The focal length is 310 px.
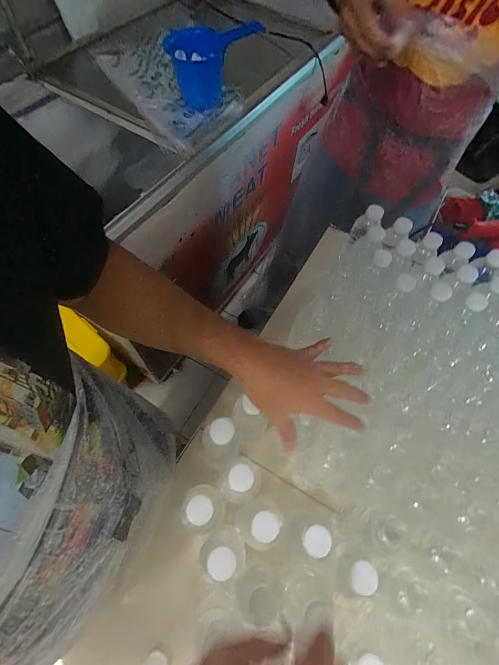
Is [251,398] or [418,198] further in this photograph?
[418,198]

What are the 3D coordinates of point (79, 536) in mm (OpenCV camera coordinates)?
(-135, 161, 248)

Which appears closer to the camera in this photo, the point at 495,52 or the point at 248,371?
the point at 248,371

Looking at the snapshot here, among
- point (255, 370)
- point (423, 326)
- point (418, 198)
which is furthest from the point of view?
point (418, 198)

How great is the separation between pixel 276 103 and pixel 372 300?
799 mm

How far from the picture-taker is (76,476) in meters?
0.251

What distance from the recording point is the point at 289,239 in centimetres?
146.6

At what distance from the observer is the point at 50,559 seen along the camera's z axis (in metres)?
0.229

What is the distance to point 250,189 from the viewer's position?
1134 millimetres

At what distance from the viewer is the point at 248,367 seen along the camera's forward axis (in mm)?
358

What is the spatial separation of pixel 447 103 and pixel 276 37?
2.846ft

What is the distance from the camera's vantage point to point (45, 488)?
0.748 ft

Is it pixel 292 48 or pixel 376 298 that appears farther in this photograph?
pixel 292 48

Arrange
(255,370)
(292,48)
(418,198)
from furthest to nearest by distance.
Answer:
(292,48), (418,198), (255,370)

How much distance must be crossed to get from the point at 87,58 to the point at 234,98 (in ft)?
1.700

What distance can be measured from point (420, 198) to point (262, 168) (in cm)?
60.3

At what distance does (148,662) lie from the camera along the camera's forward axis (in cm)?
40.9

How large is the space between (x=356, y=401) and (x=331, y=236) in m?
0.521

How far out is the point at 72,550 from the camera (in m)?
0.244

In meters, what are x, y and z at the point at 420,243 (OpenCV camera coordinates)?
(0.322, -0.167, 0.589)

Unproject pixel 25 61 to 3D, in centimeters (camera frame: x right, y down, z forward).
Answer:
(-71.4, -86.3, 100.0)

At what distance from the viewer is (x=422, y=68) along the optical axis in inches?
22.24

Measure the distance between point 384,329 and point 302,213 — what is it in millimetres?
968
